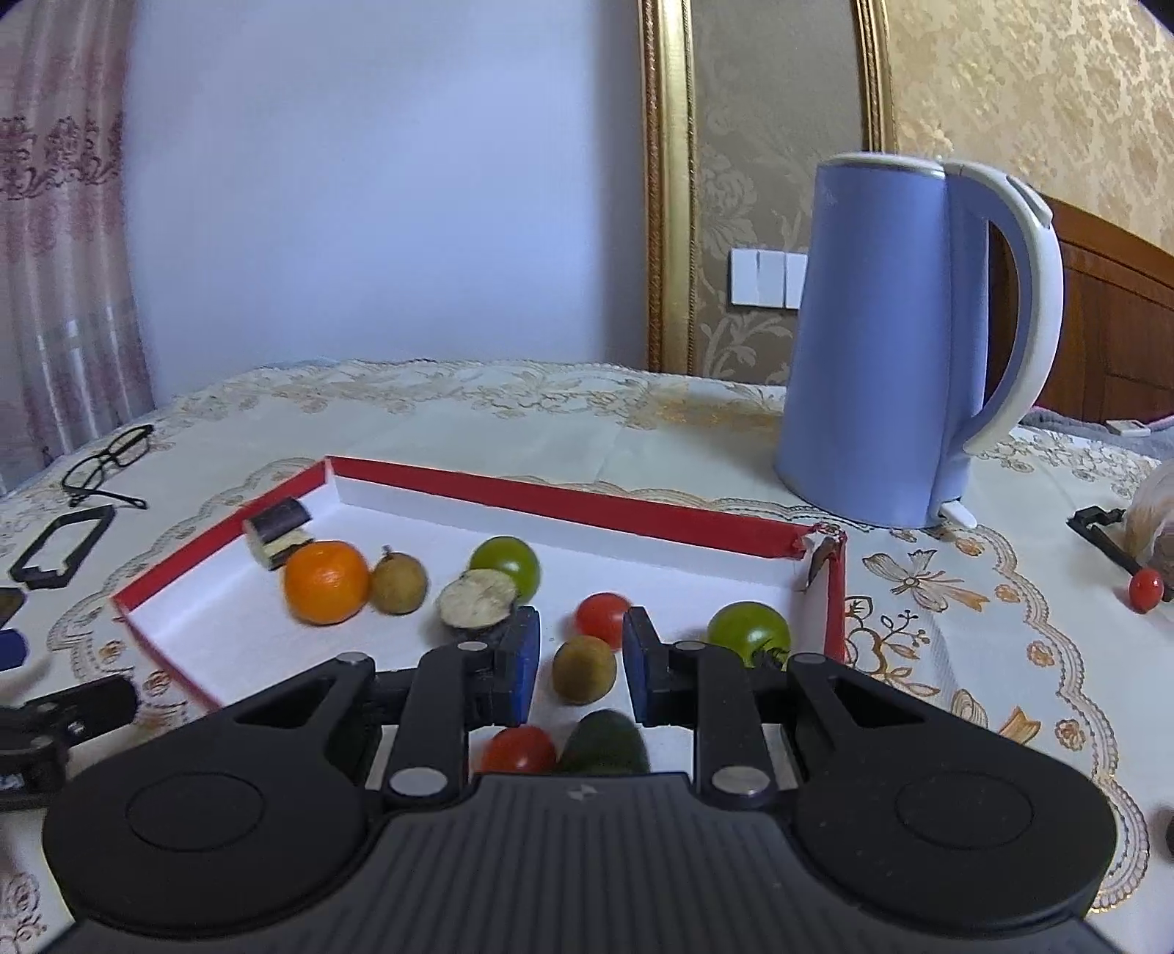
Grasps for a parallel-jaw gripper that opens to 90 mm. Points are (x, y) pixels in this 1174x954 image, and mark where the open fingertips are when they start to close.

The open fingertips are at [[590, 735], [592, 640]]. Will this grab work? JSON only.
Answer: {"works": false, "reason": "blocked"}

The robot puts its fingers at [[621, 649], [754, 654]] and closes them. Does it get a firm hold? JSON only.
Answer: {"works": false, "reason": "misses"}

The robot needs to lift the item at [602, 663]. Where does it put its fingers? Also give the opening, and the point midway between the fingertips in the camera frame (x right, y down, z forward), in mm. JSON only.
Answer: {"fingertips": [[511, 684], [658, 681]], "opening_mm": 58, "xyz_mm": [1, 76, 207]}

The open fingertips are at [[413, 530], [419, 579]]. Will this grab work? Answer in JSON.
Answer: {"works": false, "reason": "finger_hits_object"}

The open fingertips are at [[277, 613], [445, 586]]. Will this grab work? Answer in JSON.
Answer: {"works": true}

